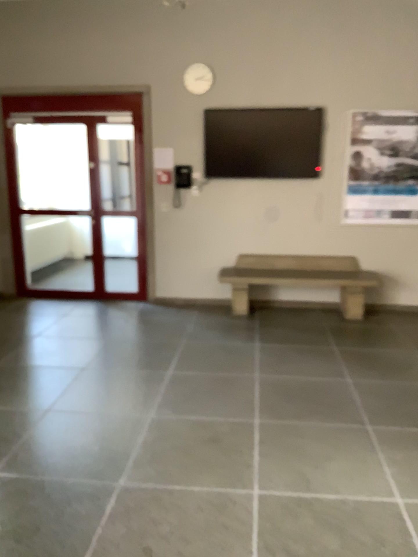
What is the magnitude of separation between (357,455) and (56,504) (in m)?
1.59

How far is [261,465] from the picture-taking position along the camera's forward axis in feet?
8.19

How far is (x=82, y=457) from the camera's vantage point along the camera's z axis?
2.58 metres

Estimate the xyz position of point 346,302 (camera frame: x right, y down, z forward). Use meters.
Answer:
(1.45, 0.32, 4.91)

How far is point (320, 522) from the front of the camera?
210cm

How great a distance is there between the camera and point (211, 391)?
131 inches

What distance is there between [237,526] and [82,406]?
56.5 inches

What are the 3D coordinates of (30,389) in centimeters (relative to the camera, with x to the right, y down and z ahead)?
(-127, 84, 335)

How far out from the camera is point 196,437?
2766mm

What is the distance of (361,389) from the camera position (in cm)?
336

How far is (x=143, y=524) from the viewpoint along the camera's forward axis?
2094 millimetres

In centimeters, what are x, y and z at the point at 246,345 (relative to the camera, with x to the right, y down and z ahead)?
(34, 66, 422)

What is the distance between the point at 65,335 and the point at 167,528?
2.72m

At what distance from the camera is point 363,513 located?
7.09 feet

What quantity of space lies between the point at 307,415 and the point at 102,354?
6.05 ft

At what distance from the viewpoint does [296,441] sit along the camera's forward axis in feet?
8.92

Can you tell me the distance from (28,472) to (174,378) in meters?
1.31
